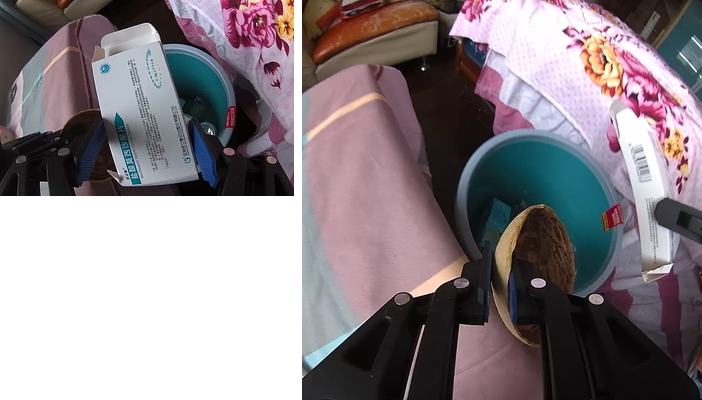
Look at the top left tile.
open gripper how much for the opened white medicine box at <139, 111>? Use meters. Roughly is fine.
0.06 m

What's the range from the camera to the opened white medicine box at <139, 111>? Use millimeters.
The camera is 111 mm from the opened white medicine box at <139, 111>.

